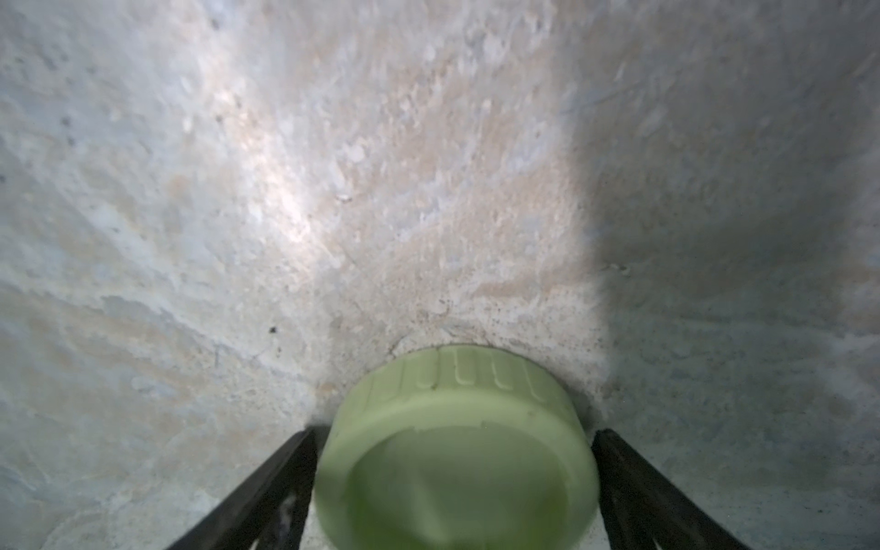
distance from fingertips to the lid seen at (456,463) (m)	0.009
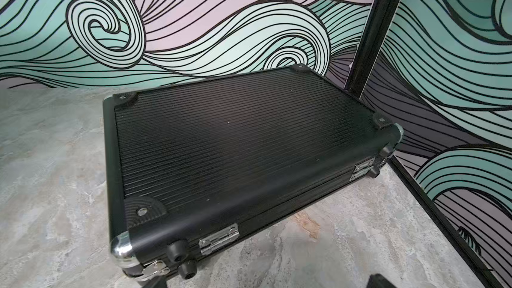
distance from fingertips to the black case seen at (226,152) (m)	0.123
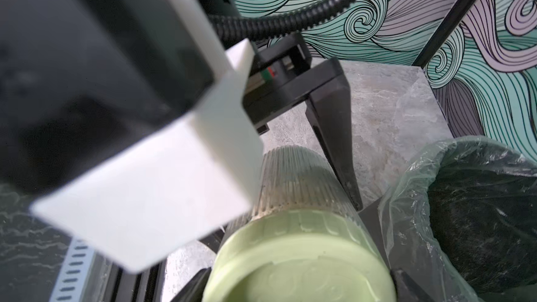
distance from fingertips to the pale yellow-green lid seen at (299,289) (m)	0.015
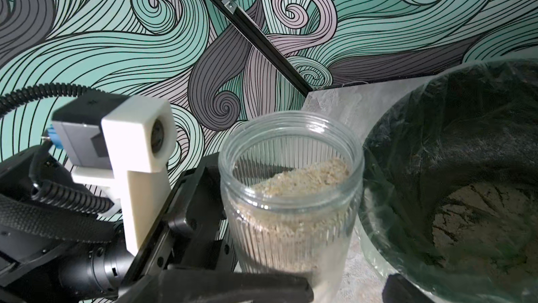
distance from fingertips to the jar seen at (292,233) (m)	0.024
